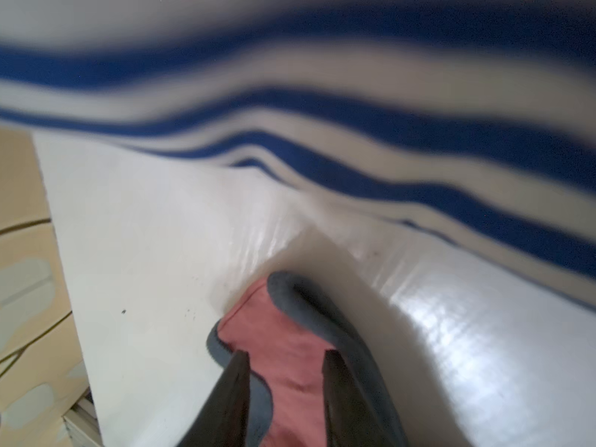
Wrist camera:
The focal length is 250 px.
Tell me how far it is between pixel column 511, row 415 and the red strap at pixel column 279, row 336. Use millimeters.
95 millimetres
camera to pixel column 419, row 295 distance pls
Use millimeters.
93 millimetres
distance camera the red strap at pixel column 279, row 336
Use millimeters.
114 millimetres
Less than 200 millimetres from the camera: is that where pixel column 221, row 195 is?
yes
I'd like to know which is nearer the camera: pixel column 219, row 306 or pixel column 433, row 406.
pixel column 433, row 406
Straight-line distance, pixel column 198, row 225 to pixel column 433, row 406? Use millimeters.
129 millimetres
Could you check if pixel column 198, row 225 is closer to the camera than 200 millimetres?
yes
